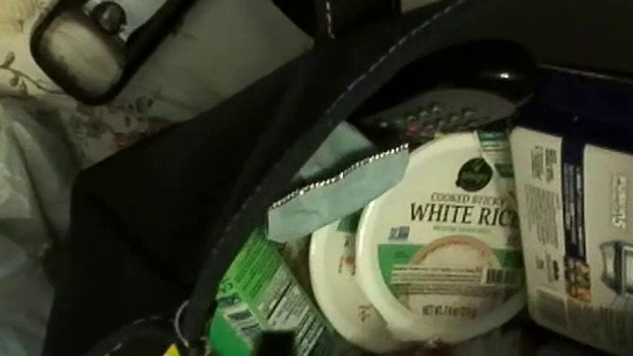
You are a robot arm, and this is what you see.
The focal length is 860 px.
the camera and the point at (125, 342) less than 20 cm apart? no
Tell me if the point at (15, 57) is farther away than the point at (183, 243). yes
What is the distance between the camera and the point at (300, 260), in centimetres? 53.1 cm
